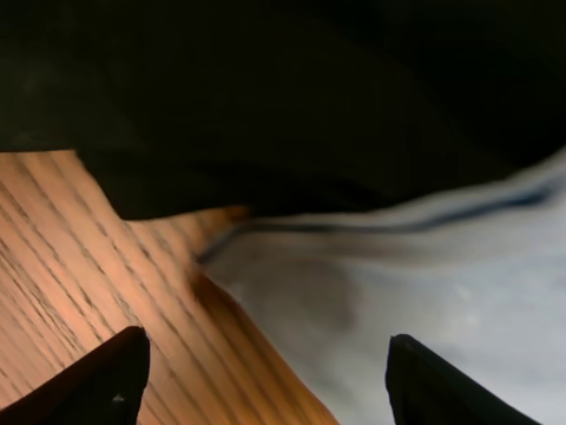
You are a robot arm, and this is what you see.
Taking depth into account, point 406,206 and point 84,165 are 9 cm apart.
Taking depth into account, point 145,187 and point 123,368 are 4 cm apart.
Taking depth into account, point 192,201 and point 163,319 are 4 cm apart.
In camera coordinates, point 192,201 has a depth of 10 cm.
